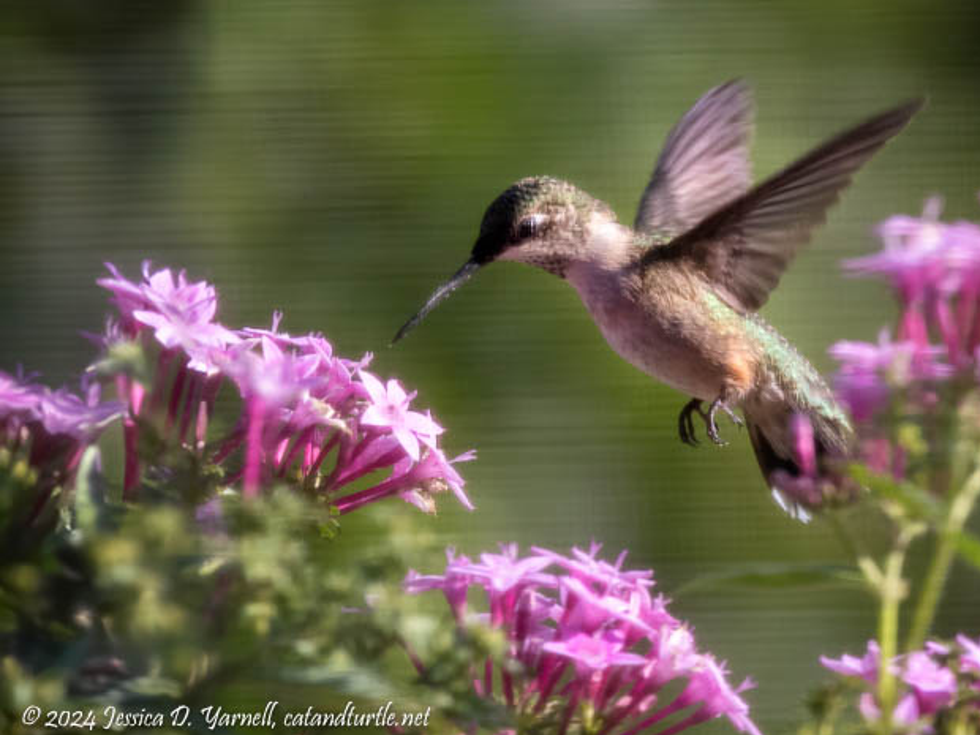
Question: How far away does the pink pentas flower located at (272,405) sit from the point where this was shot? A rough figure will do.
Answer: About 317 millimetres.

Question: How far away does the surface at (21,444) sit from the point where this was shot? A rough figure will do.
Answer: About 315 millimetres.

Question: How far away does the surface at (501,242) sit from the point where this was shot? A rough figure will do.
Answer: About 427 millimetres.

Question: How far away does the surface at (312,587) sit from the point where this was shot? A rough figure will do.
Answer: About 288 millimetres.

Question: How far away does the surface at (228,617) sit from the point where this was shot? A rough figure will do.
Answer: About 289 millimetres.

